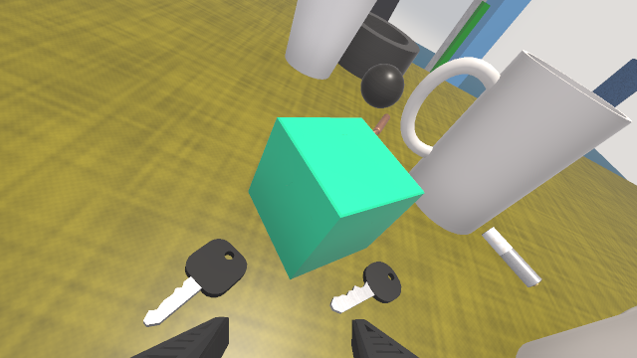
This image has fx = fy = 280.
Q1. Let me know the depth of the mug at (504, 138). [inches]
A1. 6.2 inches

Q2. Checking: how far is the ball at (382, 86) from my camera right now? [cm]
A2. 26.1 centimeters

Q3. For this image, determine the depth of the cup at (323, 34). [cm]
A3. 24.5 centimeters

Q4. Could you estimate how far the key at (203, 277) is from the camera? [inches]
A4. 4.3 inches

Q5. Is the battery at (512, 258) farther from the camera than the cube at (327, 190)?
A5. yes

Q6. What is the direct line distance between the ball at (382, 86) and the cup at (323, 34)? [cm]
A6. 7.0 centimeters

